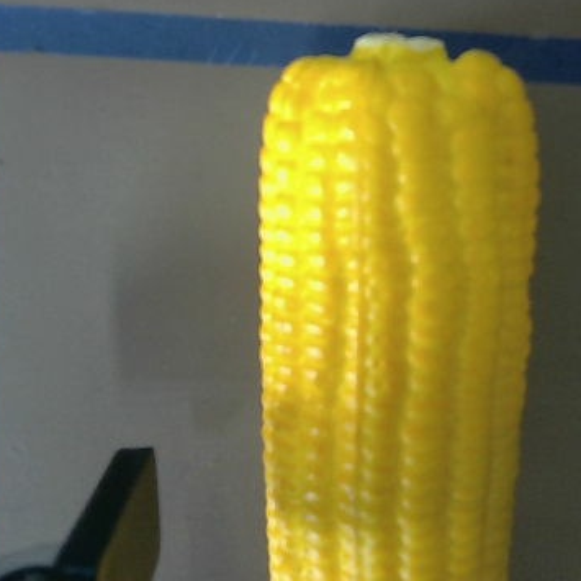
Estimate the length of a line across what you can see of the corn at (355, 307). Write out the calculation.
Physical span ≈ 4.6 cm
Edges: (262, 307), (527, 307)
Span in the image = 527 − 262 = 265 px
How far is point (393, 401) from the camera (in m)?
0.125
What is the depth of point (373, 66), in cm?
12.4
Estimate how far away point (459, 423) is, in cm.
12.7
